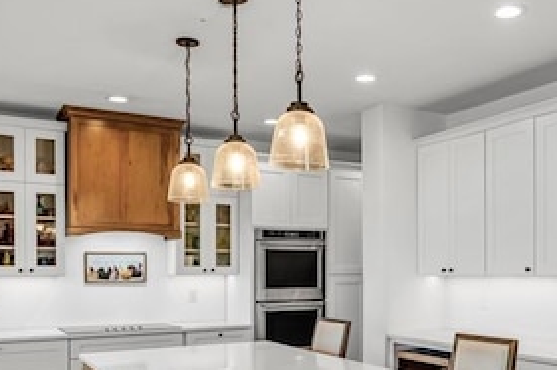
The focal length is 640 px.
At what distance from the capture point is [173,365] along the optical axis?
3.15m

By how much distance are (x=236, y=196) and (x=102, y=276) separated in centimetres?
135

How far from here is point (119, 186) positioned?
5363mm

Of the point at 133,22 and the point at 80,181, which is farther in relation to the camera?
the point at 80,181

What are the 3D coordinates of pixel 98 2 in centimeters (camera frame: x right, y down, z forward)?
(-83, -84, 328)

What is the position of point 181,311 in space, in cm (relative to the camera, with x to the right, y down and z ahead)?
(-87, 117, 591)

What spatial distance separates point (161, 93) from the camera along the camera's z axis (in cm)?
493

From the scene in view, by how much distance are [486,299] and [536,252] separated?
2.67 feet

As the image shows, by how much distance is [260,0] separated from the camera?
317cm

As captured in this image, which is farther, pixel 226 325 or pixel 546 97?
pixel 226 325

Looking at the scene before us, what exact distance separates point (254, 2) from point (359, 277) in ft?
12.0

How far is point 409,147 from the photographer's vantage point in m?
5.09

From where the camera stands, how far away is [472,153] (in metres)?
4.46

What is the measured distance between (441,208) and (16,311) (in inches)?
137

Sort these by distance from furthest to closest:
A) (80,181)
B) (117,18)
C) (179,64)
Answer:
(80,181) → (179,64) → (117,18)

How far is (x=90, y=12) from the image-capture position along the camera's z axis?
341 centimetres

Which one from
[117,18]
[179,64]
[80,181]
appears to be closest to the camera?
[117,18]

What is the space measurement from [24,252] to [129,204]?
0.87m

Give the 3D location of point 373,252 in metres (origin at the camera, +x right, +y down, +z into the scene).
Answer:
(0.75, 0.53, 4.97)

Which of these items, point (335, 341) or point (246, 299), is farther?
point (246, 299)

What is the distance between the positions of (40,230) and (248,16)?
2.85 metres

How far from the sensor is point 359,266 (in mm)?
6290

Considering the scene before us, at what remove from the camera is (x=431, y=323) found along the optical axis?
16.3 ft
